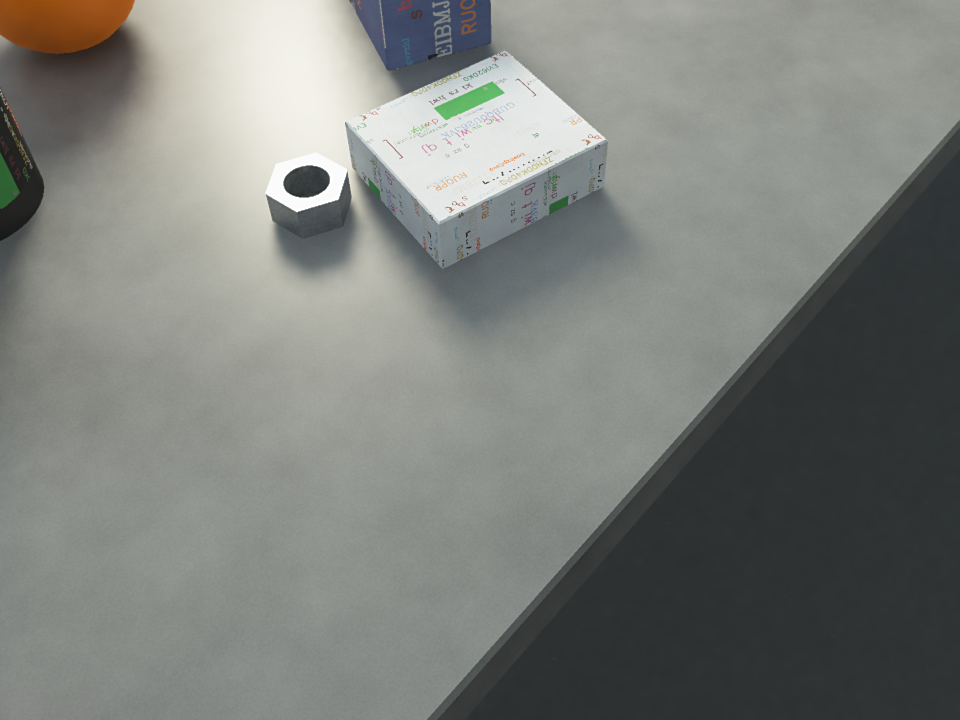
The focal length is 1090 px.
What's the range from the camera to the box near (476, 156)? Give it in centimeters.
46.4 cm

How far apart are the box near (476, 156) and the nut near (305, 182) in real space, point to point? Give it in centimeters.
8.0 cm

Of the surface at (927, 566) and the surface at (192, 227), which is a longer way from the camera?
The surface at (927, 566)

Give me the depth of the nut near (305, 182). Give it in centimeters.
48.8 cm

